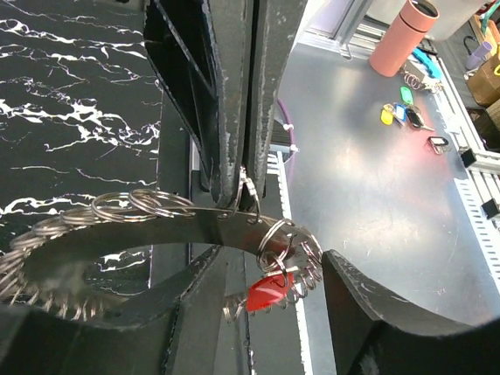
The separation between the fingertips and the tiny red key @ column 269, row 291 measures 1.5 cm.
